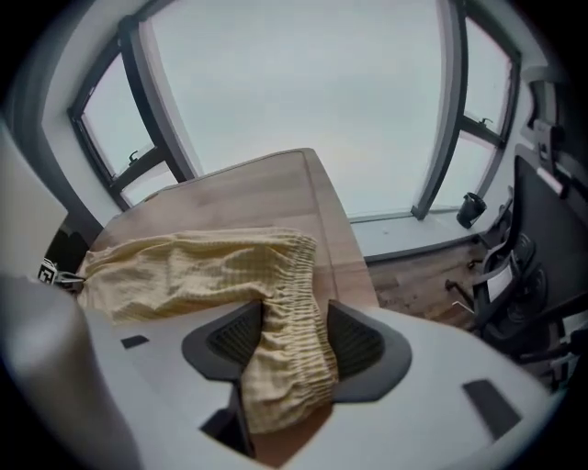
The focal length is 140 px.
In the depth comparison of the spot at pixel [407, 259] and the spot at pixel [269, 195], the closer one is the spot at pixel [269, 195].
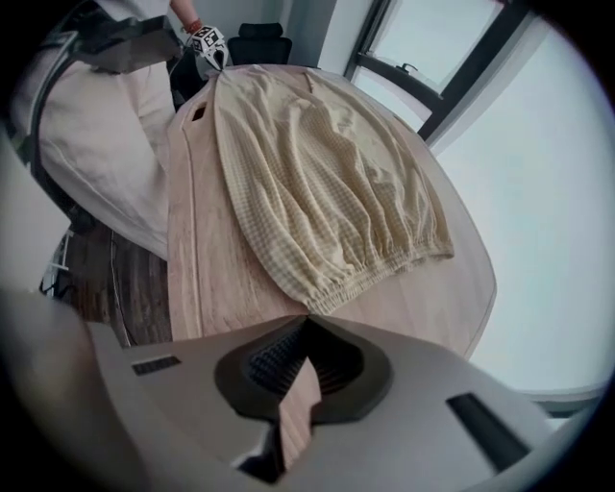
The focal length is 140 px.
In the depth comparison of the spot at pixel [389, 162] and the spot at pixel [214, 206], the closer one is the spot at pixel [214, 206].
